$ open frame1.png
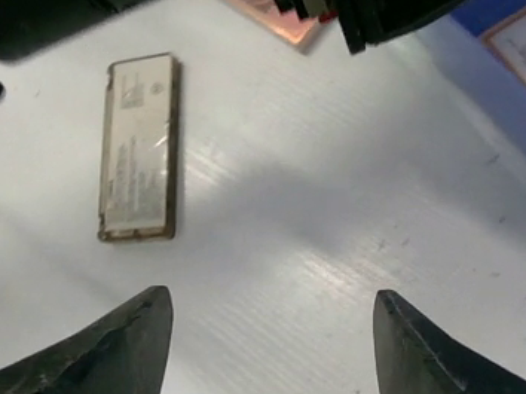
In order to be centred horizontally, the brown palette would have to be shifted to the right.
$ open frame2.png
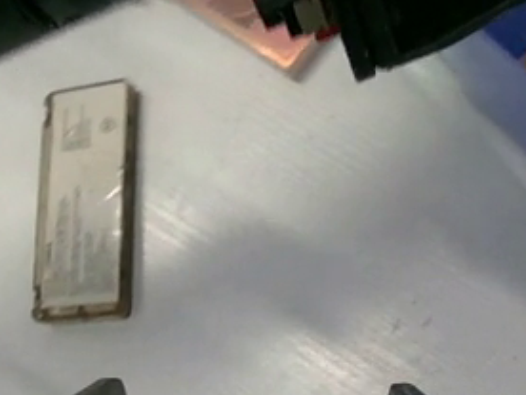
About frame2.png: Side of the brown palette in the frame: left.
